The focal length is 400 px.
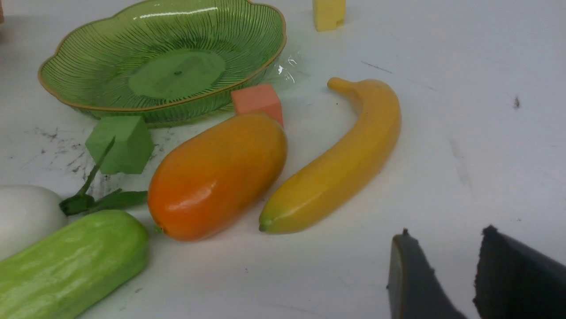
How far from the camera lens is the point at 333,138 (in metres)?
0.340

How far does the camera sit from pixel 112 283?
0.772 feet

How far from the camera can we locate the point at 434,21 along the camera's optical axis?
486 mm

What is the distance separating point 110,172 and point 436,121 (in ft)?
0.906

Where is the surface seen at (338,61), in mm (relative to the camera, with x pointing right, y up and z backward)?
(51, 115, -437)

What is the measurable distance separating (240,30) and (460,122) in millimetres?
269

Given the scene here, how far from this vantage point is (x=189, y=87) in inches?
16.36

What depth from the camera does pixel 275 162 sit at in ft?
0.905

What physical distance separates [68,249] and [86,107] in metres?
0.157

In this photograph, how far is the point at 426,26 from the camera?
1.568 feet

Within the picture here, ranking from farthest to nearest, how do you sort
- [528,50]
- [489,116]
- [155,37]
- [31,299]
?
1. [155,37]
2. [528,50]
3. [489,116]
4. [31,299]

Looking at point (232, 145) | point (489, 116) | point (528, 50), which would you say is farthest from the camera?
point (528, 50)

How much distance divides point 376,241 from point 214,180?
0.111 meters

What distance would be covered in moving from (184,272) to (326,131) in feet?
0.549

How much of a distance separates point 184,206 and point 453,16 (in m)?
0.418

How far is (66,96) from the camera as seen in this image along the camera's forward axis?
1.229 feet

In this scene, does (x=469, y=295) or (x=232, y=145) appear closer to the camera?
(x=469, y=295)

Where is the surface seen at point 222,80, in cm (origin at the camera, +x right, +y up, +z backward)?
(-7.2, 9.1, -42.1)

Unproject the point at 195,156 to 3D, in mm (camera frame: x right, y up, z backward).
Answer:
(-60, 6, -252)

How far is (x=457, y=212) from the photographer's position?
272 millimetres

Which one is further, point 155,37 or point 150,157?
point 155,37

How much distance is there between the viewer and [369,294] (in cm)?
23.3

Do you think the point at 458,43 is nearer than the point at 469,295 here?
No
